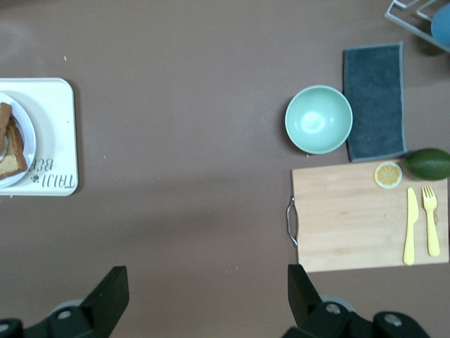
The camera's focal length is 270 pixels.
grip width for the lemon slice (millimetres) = 58
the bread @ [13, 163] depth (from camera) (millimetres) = 596
